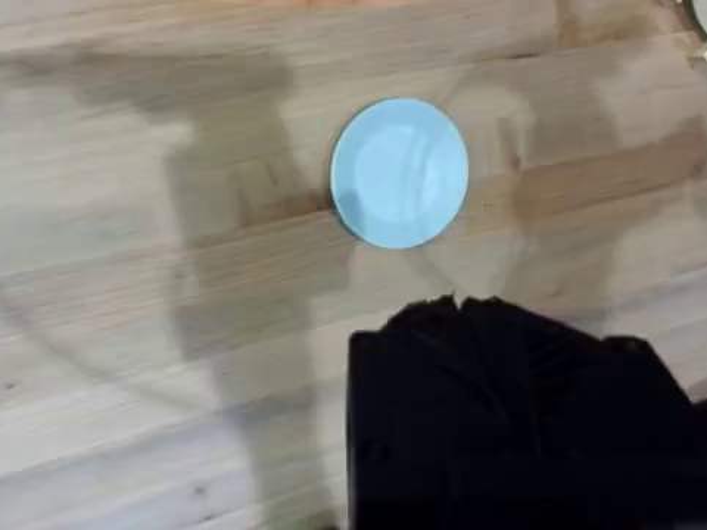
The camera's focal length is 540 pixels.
Determine whether the surface at [694, 290] is positioned farther from the camera than the surface at [276, 311].
1) No
2) Yes

2

Give the 3D distance separating the surface at [43, 454] and the surface at [276, 311].
1) 7.7 inches
2) 14.1 inches

1

How far into the scene is the surface at [379, 21], counting from the camera?
1) 8.8 inches
2) 15.6 inches
3) 4.9 inches

2

Depth of the surface at [234, 236] from the viewer?
1) 26.3 inches
2) 15.4 inches

2

Estimate how far from the lens the surface at [133, 274] is.
1) 14.7 inches
2) 30.8 inches
3) 7.0 inches

1

Checking: how far is the surface at [43, 454] from my camera right now?
1) 8.5 inches
2) 14.8 inches

2

What's the depth of the surface at [632, 172] in this frame?
1) 39.8 inches
2) 80.7 inches
3) 19.6 inches

3

Distance, the surface at [632, 172] to the surface at [379, 21]?
1) 47.4 inches
2) 28.9 inches
3) 10.8 inches
4) 17.6 inches

3

